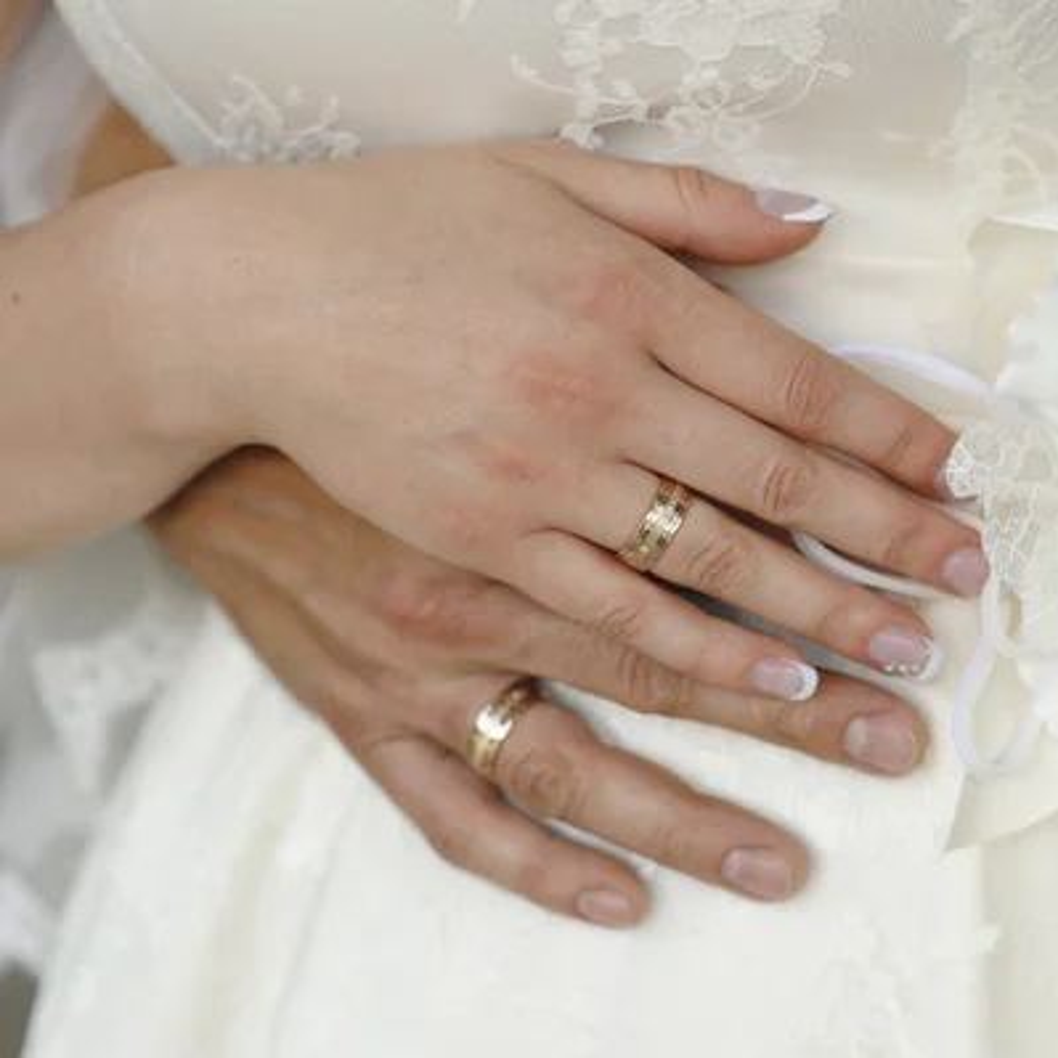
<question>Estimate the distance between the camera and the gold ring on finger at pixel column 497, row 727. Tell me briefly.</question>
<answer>Maybe 47.3 centimeters.</answer>
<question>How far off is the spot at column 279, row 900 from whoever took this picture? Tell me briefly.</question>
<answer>Roughly 49.2 centimeters.</answer>
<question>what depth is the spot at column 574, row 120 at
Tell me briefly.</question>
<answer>Roughly 45.0 centimeters from the viewpoint.</answer>
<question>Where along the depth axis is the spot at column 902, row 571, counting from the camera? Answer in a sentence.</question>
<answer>The depth is 44.6 centimeters.</answer>
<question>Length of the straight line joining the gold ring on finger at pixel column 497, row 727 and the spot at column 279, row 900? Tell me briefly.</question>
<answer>Just about 6.7 centimeters.</answer>
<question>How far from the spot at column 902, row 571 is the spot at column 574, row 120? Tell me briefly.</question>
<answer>Roughly 11.2 centimeters in a straight line.</answer>
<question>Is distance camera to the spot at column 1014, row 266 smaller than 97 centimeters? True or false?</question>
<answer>true</answer>
